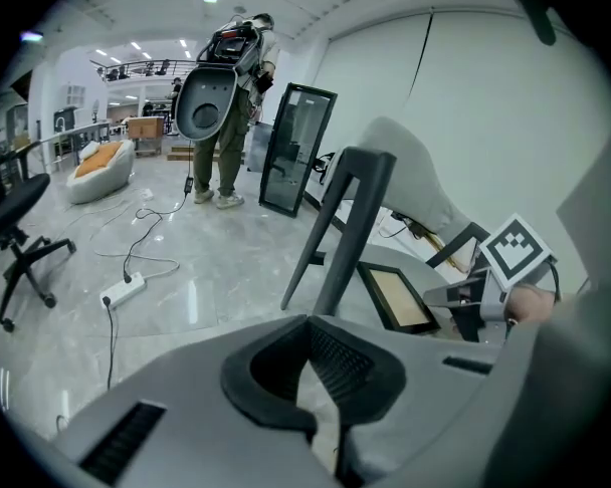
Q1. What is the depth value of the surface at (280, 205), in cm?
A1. approximately 134.2 centimetres

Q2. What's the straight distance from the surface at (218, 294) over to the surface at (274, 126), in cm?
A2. approximately 123.4 centimetres

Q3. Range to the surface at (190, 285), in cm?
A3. approximately 56.7 centimetres

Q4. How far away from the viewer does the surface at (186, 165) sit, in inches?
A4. approximately 71.6 inches

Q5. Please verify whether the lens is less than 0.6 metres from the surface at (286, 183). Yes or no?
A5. no

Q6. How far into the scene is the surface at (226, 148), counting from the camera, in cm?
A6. approximately 92.4 centimetres

